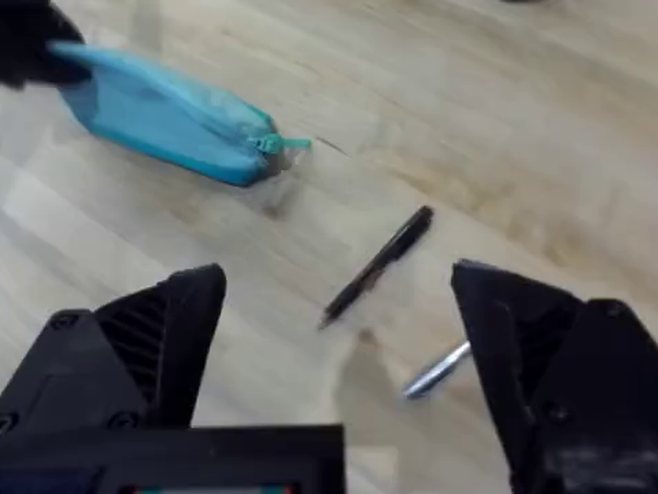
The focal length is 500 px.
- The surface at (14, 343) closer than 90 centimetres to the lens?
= Yes.
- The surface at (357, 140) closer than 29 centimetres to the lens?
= No.
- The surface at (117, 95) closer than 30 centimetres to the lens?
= No.
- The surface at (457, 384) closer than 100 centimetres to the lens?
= Yes.
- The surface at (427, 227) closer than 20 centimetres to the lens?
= No.
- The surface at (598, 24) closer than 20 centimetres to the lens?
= No.
